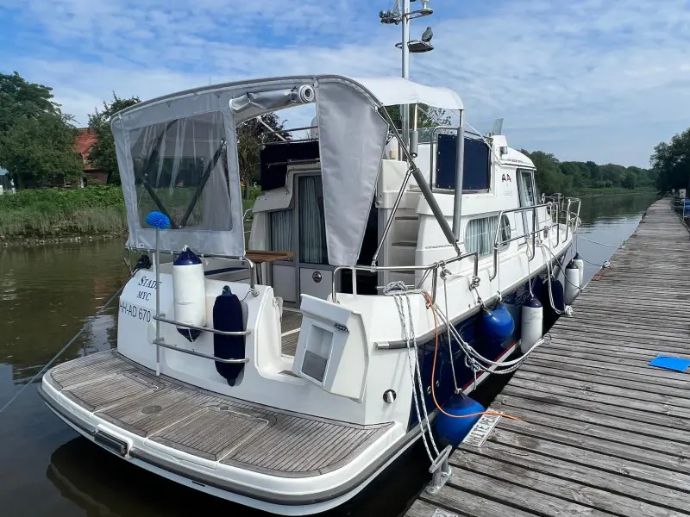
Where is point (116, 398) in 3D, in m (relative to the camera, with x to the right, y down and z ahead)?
(-1.83, 1.12, 4.06)

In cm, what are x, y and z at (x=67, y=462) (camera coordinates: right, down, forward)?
(-248, 182, 454)

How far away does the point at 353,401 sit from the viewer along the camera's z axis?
3.57 m

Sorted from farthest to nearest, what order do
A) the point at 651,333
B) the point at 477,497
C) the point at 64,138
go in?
the point at 64,138 → the point at 651,333 → the point at 477,497

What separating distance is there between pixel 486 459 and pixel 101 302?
876 cm

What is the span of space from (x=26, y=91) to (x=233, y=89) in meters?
64.4

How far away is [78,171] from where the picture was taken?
33.8m

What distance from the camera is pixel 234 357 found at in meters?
3.93

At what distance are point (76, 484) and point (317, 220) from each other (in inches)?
129

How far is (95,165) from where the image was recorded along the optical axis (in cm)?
3459

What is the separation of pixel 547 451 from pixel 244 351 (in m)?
2.37

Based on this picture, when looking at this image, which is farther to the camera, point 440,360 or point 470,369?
point 470,369

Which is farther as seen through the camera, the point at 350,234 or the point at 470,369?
the point at 470,369

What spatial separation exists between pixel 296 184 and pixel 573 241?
7.41m

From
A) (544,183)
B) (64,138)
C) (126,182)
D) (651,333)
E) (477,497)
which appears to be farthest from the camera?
(544,183)

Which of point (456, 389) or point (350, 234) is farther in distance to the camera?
point (456, 389)

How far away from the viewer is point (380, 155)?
358 centimetres

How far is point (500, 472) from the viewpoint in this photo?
3473 mm

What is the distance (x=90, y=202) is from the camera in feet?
73.7

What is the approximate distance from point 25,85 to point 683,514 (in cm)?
6840

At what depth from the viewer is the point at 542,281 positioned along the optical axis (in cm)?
791

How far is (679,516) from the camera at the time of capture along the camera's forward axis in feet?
9.73

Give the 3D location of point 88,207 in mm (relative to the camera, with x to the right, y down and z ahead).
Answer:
(-10998, -2200, 21766)
